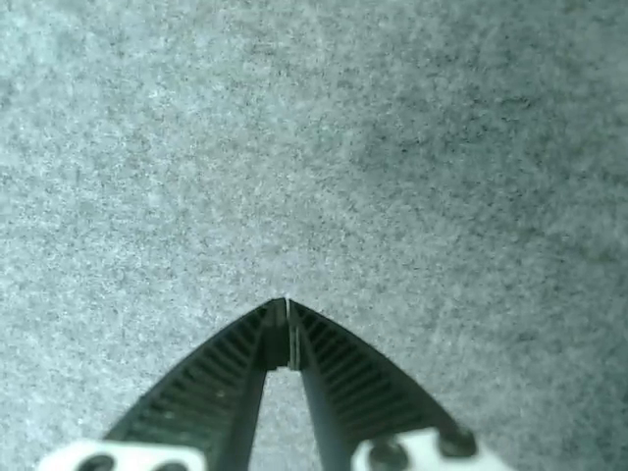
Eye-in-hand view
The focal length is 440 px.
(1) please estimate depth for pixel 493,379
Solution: It's about 0.210 metres away.
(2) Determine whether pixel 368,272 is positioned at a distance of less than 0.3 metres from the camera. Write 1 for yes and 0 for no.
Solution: 1
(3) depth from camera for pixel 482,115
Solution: Its depth is about 0.181 metres.
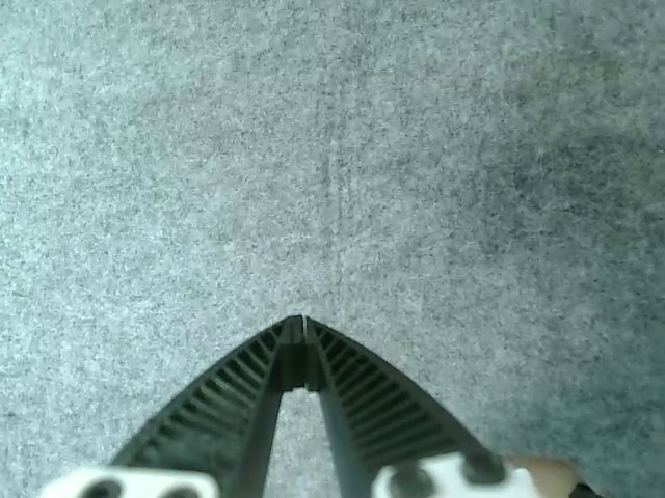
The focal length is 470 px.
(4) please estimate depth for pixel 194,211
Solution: It's about 0.282 metres away.
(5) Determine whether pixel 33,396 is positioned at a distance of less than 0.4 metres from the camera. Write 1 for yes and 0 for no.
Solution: 1
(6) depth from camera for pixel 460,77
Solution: Its depth is about 0.244 metres.
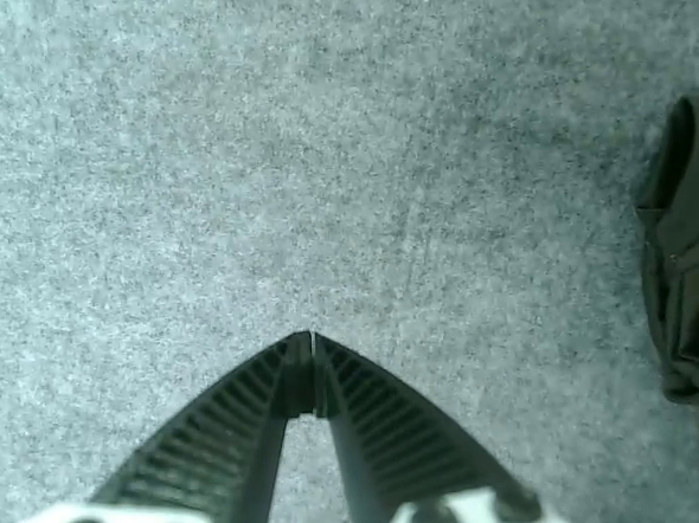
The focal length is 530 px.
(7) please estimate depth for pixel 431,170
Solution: It's about 0.242 metres away.
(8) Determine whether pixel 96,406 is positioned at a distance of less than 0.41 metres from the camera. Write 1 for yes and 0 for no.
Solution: 1
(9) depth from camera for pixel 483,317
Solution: Its depth is about 0.249 metres.
